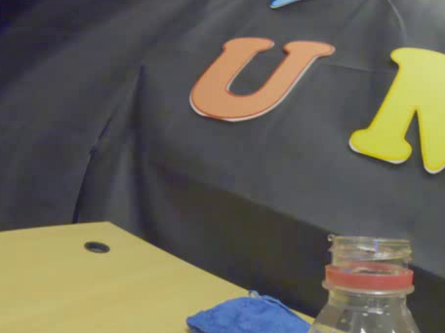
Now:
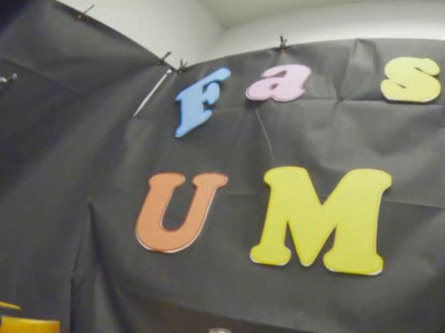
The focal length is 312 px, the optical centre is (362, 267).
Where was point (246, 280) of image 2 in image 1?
[336, 173]
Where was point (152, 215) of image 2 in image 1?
[219, 78]
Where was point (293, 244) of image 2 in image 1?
[418, 140]
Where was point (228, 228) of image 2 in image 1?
[325, 102]
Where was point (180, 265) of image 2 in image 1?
[242, 138]
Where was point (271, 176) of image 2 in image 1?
[402, 55]
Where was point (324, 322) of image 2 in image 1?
[435, 258]
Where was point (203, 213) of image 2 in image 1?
[291, 81]
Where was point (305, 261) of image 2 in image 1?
[431, 166]
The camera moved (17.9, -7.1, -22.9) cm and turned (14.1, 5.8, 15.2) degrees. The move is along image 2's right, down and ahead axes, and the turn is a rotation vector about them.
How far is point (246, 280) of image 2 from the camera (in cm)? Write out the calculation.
Same point in image 1: (336, 173)
Lens distortion: too large to triangulate
Depth ≈ 82.0 cm
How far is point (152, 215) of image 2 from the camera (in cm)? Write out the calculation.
Same point in image 1: (219, 78)
Lens distortion: too large to triangulate
Depth ≈ 89.3 cm
